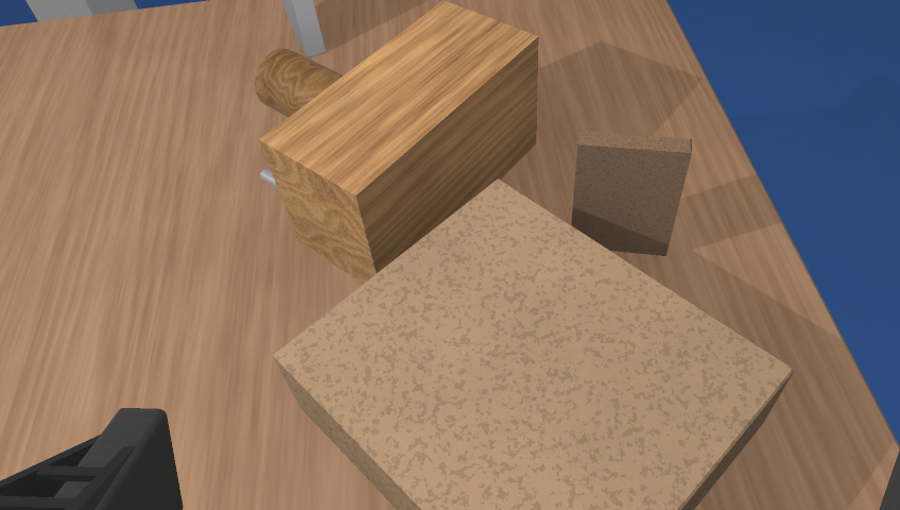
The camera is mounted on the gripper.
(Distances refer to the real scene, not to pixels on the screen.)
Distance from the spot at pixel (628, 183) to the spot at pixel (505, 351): 0.098 m
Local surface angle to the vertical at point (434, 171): 0 degrees
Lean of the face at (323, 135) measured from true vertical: 90 degrees
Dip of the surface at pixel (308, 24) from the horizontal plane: 90 degrees
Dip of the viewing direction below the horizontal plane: 51 degrees
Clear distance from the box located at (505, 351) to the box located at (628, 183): 0.019 m
